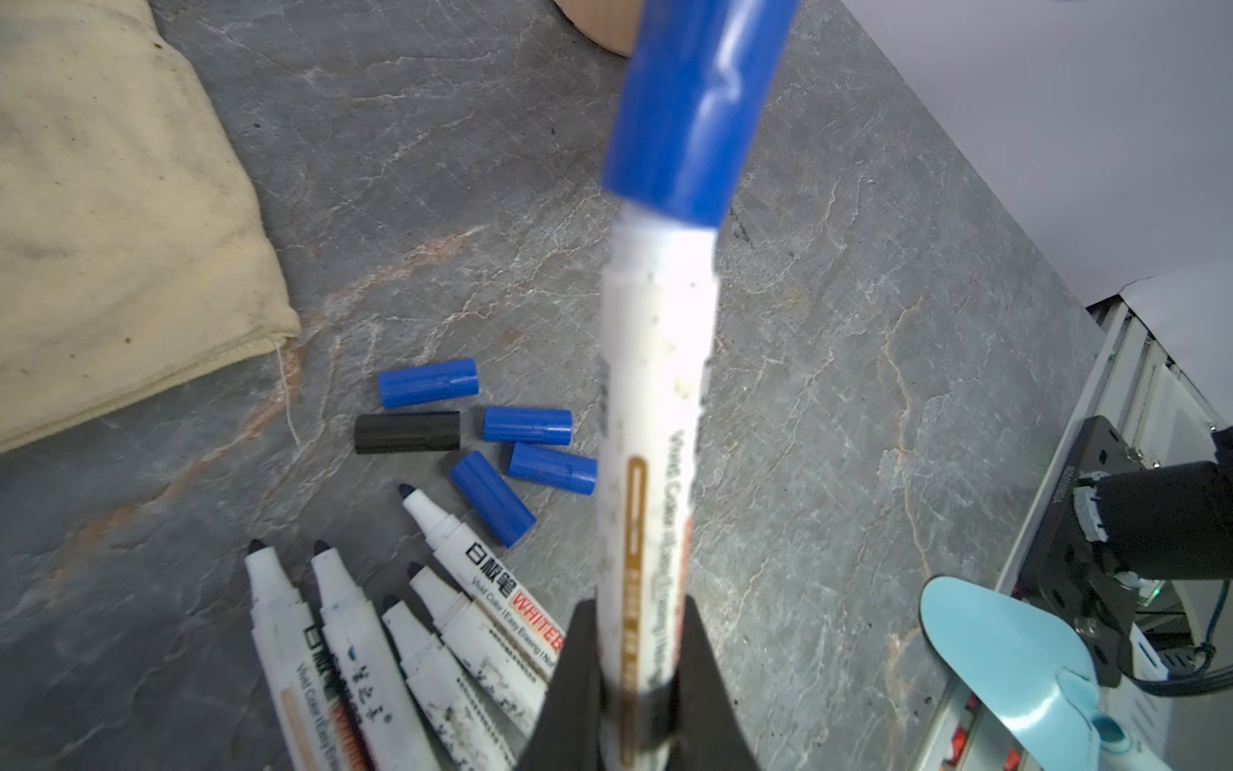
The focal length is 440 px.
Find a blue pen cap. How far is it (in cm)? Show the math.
Pixel: (541, 426)
Endpoints: (484, 424), (572, 428)
Apparent size = √((572 - 484)² + (428 - 424)²) = 88 px
True size ≈ 3.4 cm
Distance = focal length × true size / apparent size = 440 × 3.4 / 88 = 17.0 cm
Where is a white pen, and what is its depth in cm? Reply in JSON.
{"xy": [392, 726], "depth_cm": 12.4}
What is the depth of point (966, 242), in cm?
38.3
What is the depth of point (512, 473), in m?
0.165
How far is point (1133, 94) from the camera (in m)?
0.388
